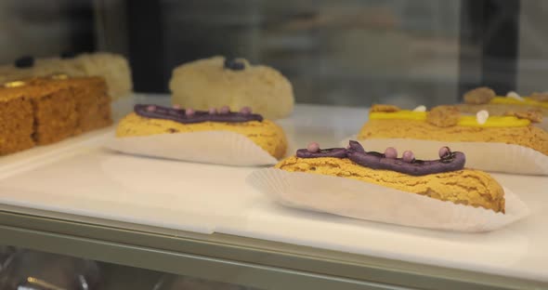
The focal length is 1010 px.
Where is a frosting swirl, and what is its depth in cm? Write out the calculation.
Location: (391, 159)
Edge pixels: (298, 151), (463, 164)
Size in pixels = sqrt((463 - 298)^2 + (164 - 151)^2) = 166 px
Physical size ≈ 9.0 cm
Depth = focal length * physical size / size in pixels = 1010 * 9.0 / 166 = 54.8 cm
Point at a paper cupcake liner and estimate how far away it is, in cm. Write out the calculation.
Location: (381, 202)
Edge pixels: (247, 179), (526, 216)
Size in pixels = sqrt((526 - 247)^2 + (216 - 179)^2) = 281 px
Physical size ≈ 14.9 cm
Depth = focal length * physical size / size in pixels = 1010 * 14.9 / 281 = 53.6 cm
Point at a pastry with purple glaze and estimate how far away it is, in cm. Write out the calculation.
Location: (403, 173)
Edge pixels: (280, 162), (503, 191)
Size in pixels = sqrt((503 - 280)^2 + (191 - 162)^2) = 225 px
Physical size ≈ 12.1 cm
Depth = focal length * physical size / size in pixels = 1010 * 12.1 / 225 = 54.3 cm
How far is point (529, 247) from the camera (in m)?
0.493
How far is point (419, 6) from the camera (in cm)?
81.3
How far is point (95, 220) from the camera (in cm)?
55.9
